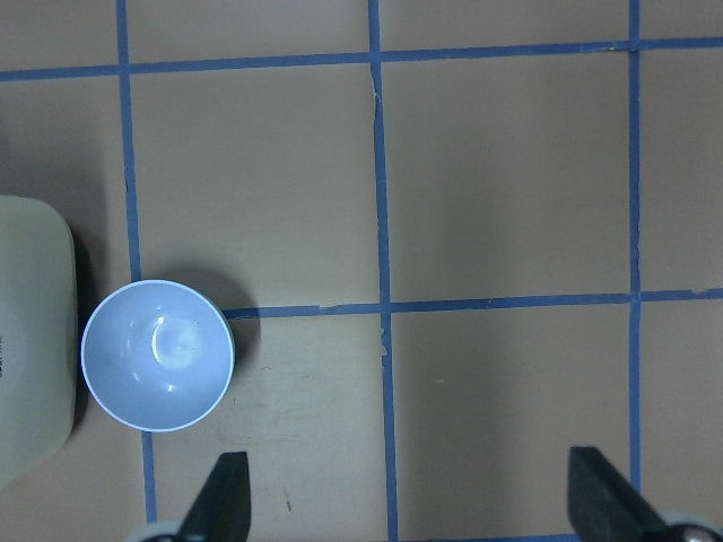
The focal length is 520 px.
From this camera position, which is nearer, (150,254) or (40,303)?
(40,303)

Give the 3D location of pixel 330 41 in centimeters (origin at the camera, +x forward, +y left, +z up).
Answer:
(50.2, 3.3, 22.2)

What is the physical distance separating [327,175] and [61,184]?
0.260m

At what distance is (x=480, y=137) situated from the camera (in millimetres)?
505

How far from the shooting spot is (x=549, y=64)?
501 mm

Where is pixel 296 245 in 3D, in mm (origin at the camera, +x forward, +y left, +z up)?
(512, 66, 27)

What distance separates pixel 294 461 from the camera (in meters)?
0.523

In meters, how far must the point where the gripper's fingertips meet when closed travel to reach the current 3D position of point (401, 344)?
0.356

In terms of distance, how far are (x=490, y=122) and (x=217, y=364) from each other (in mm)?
353

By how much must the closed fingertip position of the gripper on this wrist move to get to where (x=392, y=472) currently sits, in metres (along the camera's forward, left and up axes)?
(0.361, -0.015, -0.141)

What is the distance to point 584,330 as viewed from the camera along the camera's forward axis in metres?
0.512

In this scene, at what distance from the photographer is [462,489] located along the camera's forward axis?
0.522 m

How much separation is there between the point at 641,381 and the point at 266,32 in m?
0.498

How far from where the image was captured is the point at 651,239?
1.665ft

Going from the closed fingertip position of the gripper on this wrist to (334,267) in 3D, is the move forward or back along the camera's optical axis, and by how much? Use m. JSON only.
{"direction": "forward", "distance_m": 0.352}

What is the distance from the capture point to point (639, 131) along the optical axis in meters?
0.503

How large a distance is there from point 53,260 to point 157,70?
20.3 cm

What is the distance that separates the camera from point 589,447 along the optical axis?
0.142 m

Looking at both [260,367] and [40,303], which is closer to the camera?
[40,303]

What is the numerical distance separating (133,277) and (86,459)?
19.1 cm

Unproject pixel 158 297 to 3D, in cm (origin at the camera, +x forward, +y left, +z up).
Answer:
(49.4, 19.4, -2.3)

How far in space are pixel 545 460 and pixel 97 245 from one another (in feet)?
1.608

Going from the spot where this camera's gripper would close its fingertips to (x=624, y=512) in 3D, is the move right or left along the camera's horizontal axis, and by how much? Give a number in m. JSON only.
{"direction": "right", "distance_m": 0.044}

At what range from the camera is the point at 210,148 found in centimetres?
50.8
